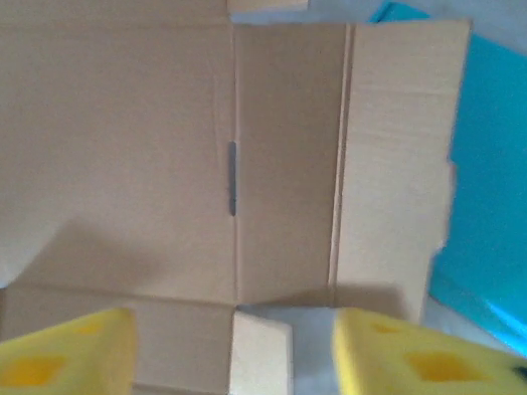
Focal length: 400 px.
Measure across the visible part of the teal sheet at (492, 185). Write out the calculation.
Real size ≈ 15.7 cm
Edges: (492, 42), (492, 334)
Apparent size = 334 - 42 = 292 px
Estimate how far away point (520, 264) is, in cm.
18.4
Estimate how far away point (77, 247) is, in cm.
23.2
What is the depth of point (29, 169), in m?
0.223
